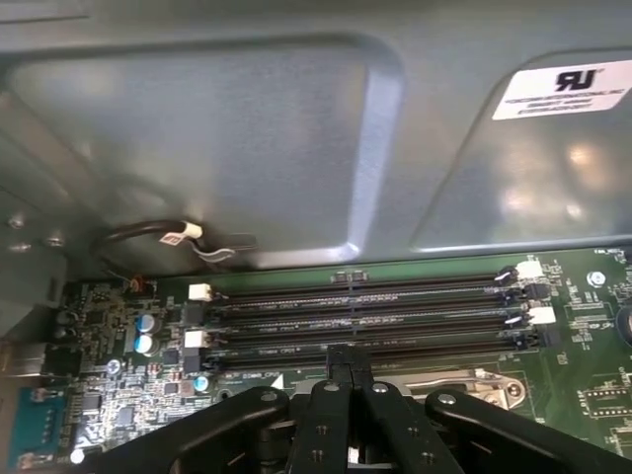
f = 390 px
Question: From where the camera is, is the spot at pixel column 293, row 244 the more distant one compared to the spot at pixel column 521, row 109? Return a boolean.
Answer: true

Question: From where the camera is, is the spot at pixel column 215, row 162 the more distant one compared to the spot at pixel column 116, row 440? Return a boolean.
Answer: false

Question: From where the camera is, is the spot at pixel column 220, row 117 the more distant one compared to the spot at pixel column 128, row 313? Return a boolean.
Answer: false

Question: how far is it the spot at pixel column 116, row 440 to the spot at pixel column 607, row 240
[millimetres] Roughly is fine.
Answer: 243 mm

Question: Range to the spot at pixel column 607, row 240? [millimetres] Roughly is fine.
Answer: 187 mm

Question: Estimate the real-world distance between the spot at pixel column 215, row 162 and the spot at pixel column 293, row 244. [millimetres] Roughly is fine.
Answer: 70 mm

